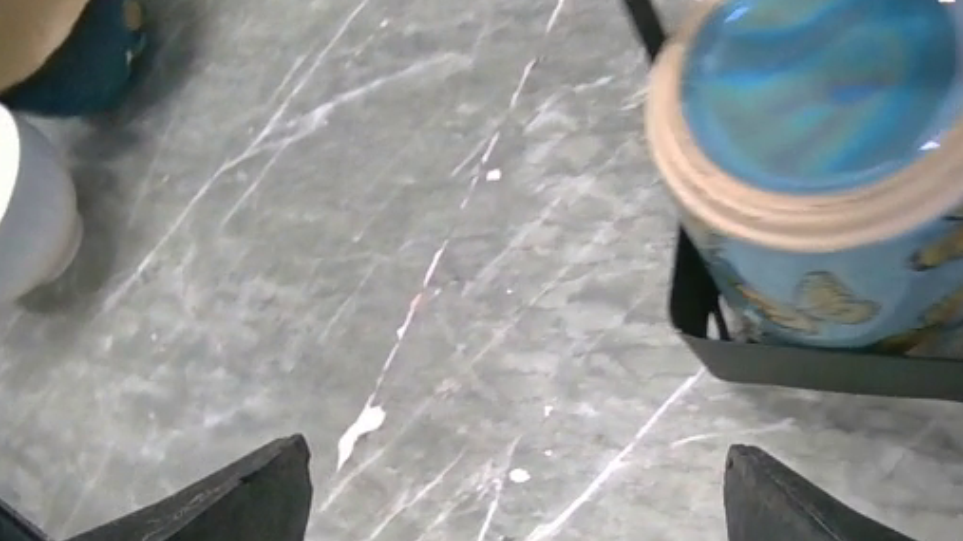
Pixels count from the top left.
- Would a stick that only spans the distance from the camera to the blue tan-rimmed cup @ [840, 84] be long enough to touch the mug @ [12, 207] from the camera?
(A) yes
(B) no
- (B) no
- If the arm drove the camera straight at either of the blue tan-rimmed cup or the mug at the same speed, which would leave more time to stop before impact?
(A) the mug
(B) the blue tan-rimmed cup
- (A) the mug
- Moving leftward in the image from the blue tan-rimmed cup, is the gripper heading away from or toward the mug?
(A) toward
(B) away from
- (A) toward
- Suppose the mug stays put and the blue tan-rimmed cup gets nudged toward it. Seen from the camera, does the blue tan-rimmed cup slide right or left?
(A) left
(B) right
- (A) left
